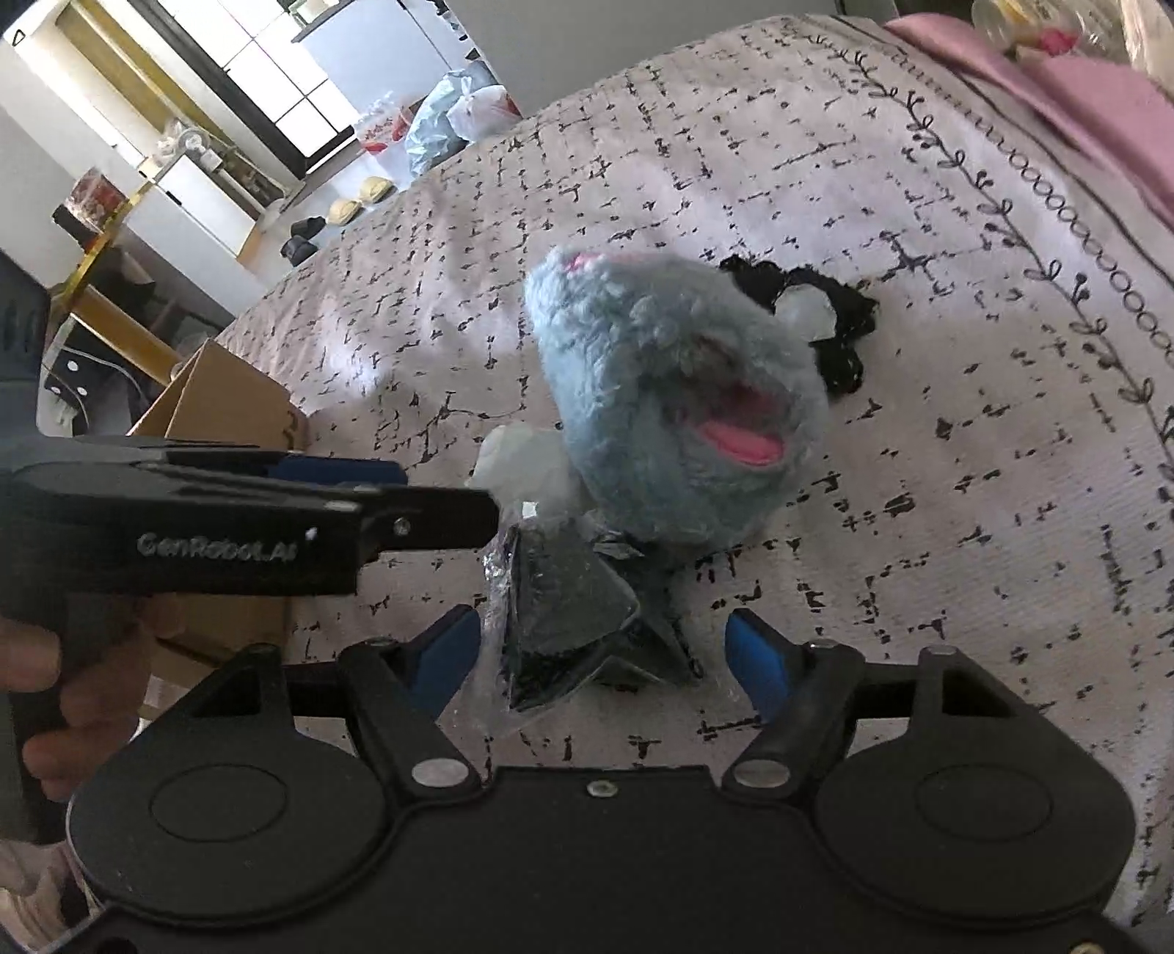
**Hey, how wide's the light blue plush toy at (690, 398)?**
7.8 centimeters

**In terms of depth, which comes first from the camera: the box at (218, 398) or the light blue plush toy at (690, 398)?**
the light blue plush toy

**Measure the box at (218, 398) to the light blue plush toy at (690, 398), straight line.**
28.6 centimeters

